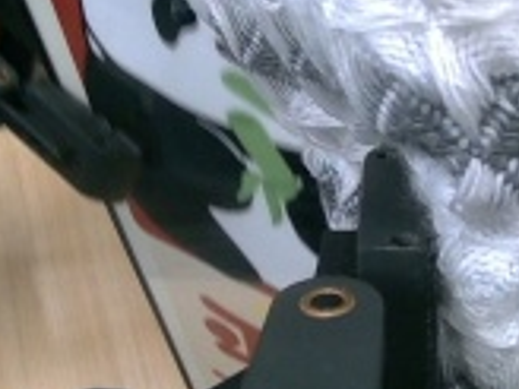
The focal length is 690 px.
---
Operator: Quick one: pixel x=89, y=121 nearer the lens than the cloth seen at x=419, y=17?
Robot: nope
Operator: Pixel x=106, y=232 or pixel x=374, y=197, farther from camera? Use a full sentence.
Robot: Of pixel x=106, y=232 and pixel x=374, y=197, the one sitting further away is pixel x=106, y=232.
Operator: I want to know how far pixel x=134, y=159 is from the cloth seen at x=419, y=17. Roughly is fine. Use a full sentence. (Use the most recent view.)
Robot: A straight line from pixel x=134, y=159 to the cloth seen at x=419, y=17 would be 16 centimetres long.
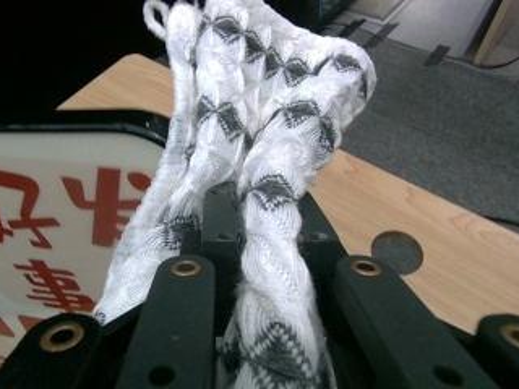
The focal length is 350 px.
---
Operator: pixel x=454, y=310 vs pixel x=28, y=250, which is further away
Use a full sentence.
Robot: Checking pixel x=454, y=310 against pixel x=28, y=250, the farther from the camera turns out to be pixel x=454, y=310.
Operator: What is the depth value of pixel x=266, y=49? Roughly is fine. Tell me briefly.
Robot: The photo places pixel x=266, y=49 at a depth of 11 centimetres.
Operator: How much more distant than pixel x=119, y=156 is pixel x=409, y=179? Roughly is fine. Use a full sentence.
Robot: Along the optical axis, pixel x=409, y=179 is offset behind pixel x=119, y=156 by 106 centimetres.
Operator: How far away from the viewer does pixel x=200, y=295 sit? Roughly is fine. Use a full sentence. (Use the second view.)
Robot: The estimated depth of pixel x=200, y=295 from the camera is 6 centimetres.
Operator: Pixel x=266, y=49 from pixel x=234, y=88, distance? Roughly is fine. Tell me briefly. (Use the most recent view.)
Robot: The 3D distance between pixel x=266, y=49 and pixel x=234, y=88 comes to 2 centimetres.
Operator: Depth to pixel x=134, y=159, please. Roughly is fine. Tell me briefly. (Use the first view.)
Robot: Pixel x=134, y=159 lies at roughly 22 centimetres from the camera.
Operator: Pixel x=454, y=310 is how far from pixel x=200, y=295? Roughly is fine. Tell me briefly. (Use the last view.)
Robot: As the crow flies, pixel x=200, y=295 to pixel x=454, y=310 is 34 centimetres.
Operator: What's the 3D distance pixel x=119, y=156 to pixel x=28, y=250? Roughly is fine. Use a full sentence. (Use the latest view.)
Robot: Pixel x=28, y=250 lies at a distance from pixel x=119, y=156 of about 8 centimetres.
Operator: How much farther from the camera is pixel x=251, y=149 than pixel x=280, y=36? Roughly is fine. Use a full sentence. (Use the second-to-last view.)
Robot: The difference in camera distance, pixel x=251, y=149 minus pixel x=280, y=36, is 10 centimetres.
